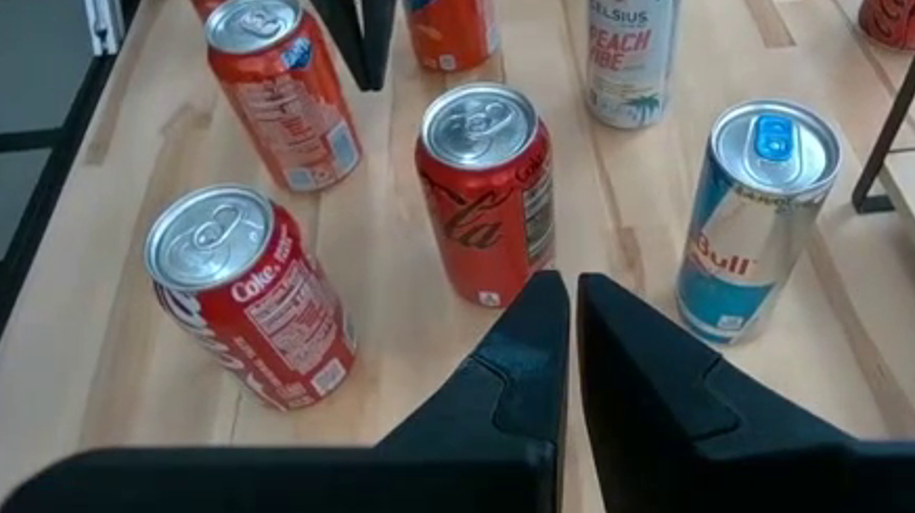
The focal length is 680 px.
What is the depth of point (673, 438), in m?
0.060
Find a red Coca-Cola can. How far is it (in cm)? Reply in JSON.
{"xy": [246, 292], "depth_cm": 27.7}
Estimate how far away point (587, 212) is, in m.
0.426
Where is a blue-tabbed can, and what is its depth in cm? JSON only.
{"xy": [771, 153], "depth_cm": 27.4}
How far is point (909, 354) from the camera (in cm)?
35.4
